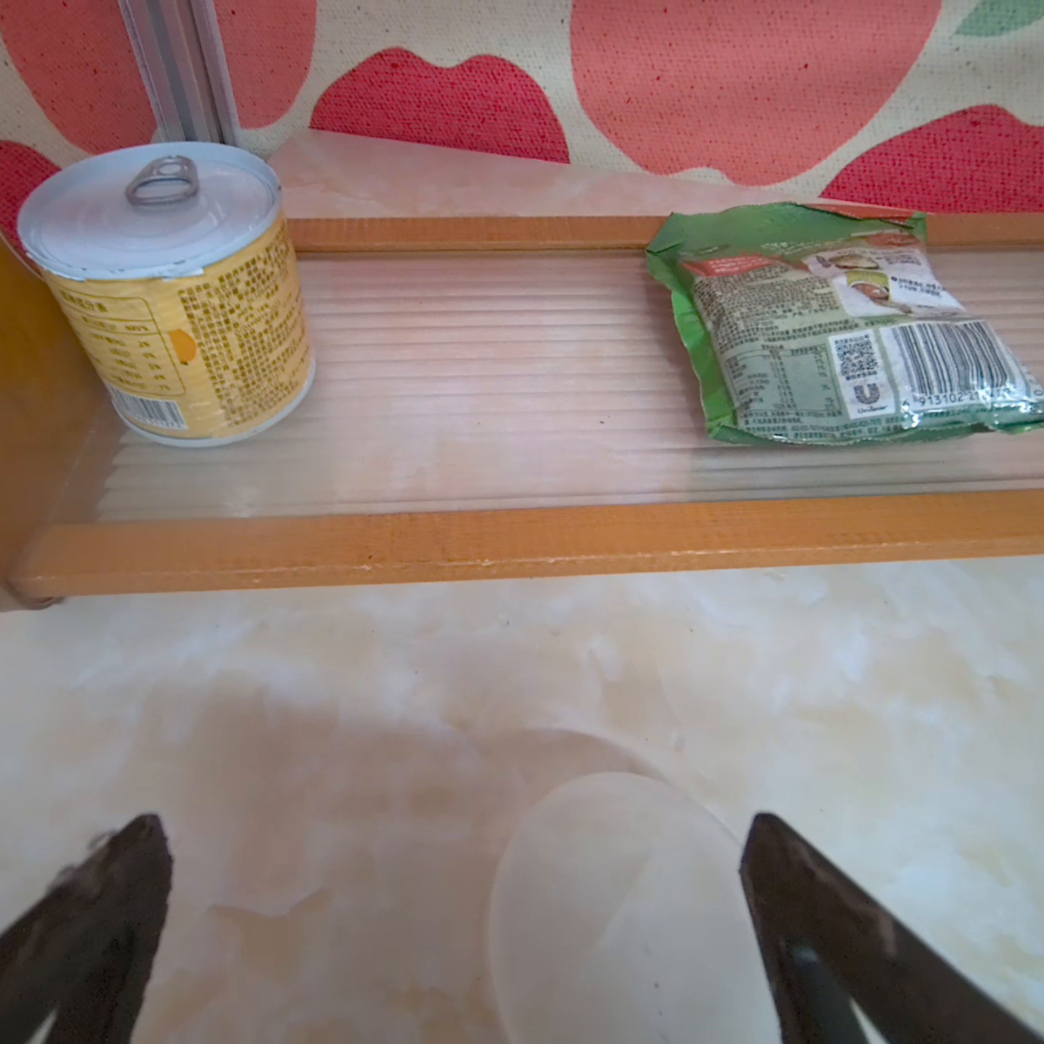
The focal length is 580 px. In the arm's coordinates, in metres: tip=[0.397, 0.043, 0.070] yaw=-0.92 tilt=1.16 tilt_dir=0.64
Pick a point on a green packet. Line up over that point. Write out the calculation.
Green packet: at (855, 335)
Going straight down, the gripper lands at: (452, 900)
Gap right in the image ≈ 0.139 m
Gap up in the image ≈ 0.152 m
Image right, in the arm's axes = (cos(yaw), sin(yaw)) = (cos(-0.92), sin(-0.92)) = (0.606, -0.796)
Image up, in the arm's axes = (-sin(yaw), cos(yaw)) = (0.796, 0.606)
Move = gap right × image right + gap up × image up = 0.139 × (0.606, -0.796) + 0.152 × (0.796, 0.606) = (0.205, -0.019) m
New position = tip + move = (0.397, 0.043) + (0.205, -0.019) = (0.602, 0.024) m
Length of the move = √(0.205² + (-0.019)²) = 0.206 m
Lined up before the move (within 0.02 m)? 0.206 ≥ 0.02, so no
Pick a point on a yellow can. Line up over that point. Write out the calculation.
Yellow can: at (177, 307)
Going straight down, the gripper lands at: (452, 900)
Gap right in the image ≈ -0.080 m
Gap up in the image ≈ 0.128 m
Image right, in the arm's axes = (cos(yaw), sin(yaw)) = (cos(-0.92), sin(-0.92)) = (0.606, -0.796)
Image up, in the arm's axes = (-sin(yaw), cos(yaw)) = (0.796, 0.606)
Move = gap right × image right + gap up × image up = -0.080 × (0.606, -0.796) + 0.128 × (0.796, 0.606) = (0.053, 0.141) m
New position = tip + move = (0.397, 0.043) + (0.053, 0.141) = (0.450, 0.184) m
Length of the move = √(0.053² + 0.141²) = 0.151 m
Lined up before the move (within 0.02 m)? 0.151 ≥ 0.02, so no
